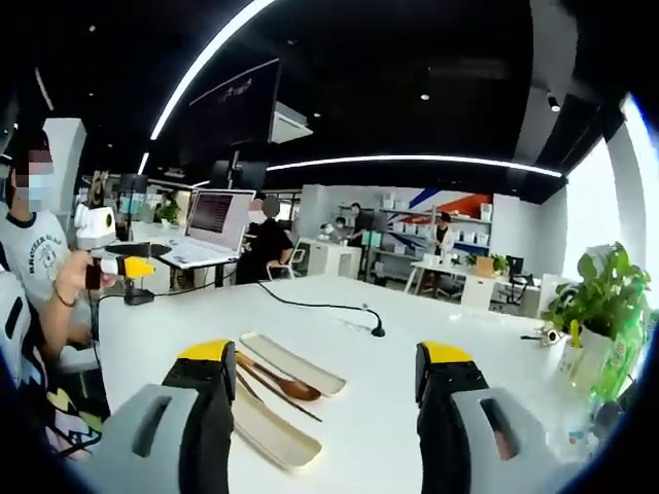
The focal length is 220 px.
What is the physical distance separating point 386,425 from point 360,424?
0.038 metres

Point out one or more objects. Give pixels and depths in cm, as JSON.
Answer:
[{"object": "wooden spoon", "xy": [278, 383], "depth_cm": 29.7}, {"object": "worktop", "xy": [412, 340], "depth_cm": 51.6}, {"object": "cutlery case", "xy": [293, 362], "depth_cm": 36.7}]

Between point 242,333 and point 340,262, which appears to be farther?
point 340,262

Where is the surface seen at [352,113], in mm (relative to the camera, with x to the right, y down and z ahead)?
(403, -2064, 2930)

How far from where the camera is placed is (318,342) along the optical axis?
0.469m

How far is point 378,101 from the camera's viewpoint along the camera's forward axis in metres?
2.480

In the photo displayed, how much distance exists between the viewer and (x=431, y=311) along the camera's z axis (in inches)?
30.73

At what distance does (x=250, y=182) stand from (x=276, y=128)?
1590 mm

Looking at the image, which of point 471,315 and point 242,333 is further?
point 471,315

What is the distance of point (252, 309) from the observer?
59.4cm

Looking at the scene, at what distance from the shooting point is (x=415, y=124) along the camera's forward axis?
9.324 feet

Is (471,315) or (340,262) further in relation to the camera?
(340,262)

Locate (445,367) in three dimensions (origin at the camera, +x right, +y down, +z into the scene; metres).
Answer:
(0.051, 0.053, 0.073)

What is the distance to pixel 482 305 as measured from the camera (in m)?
2.158

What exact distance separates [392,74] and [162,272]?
325.3cm

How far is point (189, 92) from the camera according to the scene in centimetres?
190.5

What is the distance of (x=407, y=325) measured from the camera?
620 millimetres

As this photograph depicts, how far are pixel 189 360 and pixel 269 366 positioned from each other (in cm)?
31.6
